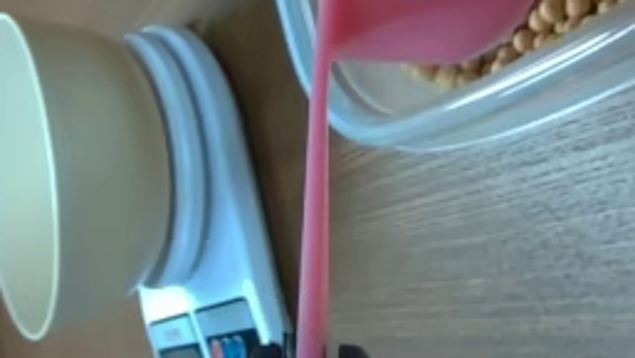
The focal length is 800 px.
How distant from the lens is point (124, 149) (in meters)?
0.370

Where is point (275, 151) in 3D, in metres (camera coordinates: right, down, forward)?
(-0.020, -0.014, 0.390)

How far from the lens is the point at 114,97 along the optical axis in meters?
0.372

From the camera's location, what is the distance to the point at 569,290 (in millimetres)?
250

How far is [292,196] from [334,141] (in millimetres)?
46

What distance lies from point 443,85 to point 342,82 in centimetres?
2.7

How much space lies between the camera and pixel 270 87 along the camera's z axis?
385 millimetres

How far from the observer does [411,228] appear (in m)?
0.310

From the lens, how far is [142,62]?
1.336 feet

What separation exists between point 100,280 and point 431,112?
237mm

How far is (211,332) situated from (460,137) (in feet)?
0.907

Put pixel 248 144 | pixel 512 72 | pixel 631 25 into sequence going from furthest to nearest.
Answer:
pixel 248 144
pixel 512 72
pixel 631 25

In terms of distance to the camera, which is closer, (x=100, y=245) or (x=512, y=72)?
(x=512, y=72)

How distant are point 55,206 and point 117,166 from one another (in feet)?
0.111

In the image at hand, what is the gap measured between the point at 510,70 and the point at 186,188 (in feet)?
0.819

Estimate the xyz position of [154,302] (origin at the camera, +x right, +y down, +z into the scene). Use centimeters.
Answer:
(-9.7, 7.2, 48.7)

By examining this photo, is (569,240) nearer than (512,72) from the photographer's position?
No

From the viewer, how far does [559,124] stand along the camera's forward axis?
0.243 meters

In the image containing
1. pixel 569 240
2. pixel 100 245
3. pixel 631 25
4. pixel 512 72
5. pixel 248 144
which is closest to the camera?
pixel 631 25

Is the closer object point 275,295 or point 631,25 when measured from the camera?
point 631,25

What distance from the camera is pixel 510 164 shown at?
0.263 meters

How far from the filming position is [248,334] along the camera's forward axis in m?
0.394

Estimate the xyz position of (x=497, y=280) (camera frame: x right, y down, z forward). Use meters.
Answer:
(0.061, 0.033, 0.275)
